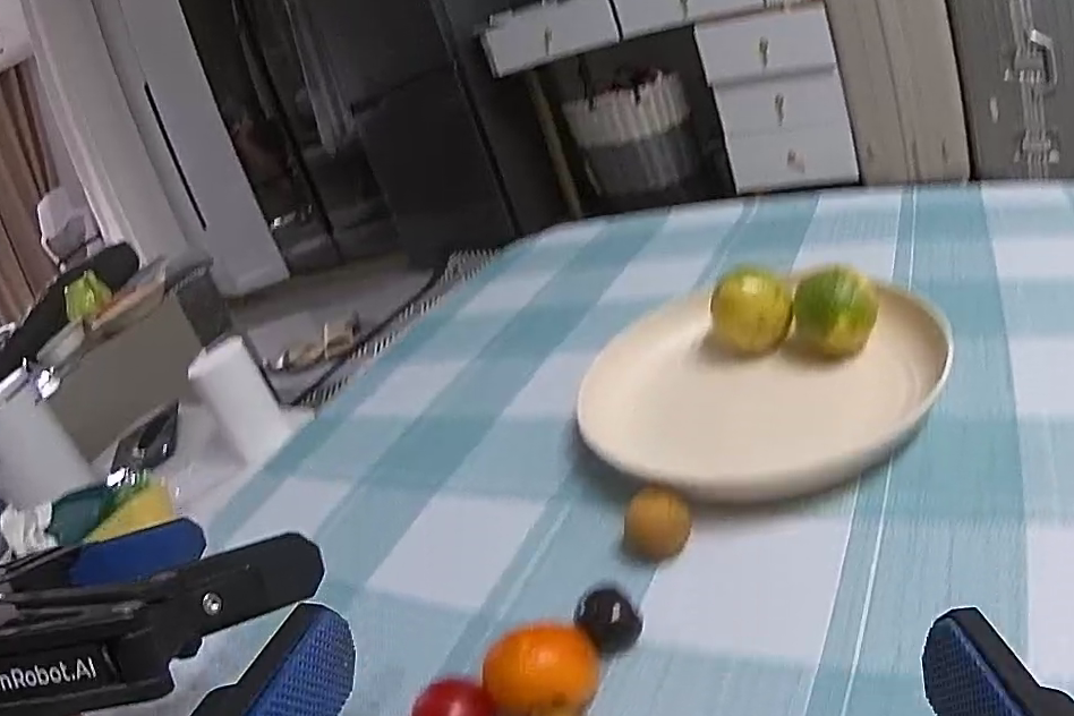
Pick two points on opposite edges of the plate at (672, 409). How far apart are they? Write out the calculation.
Real span ≈ 19.5 cm
Edges: (578, 401), (943, 389)
Span in the image = √((943 - 578)² + (401 - 389)²) = 365 px
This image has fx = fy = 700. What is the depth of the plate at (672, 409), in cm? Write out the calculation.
Distance from the camera = focal length · real span / span in the image = 700 · 19.5 / 365 = 37.4 cm
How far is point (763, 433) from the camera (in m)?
0.350
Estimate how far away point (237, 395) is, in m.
0.685
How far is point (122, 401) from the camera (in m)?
1.138
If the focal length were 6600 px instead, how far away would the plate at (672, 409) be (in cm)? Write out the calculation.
Distance from the camera = focal length · real span / span in the image = 6600 · 19.5 / 365 = 352.6 cm
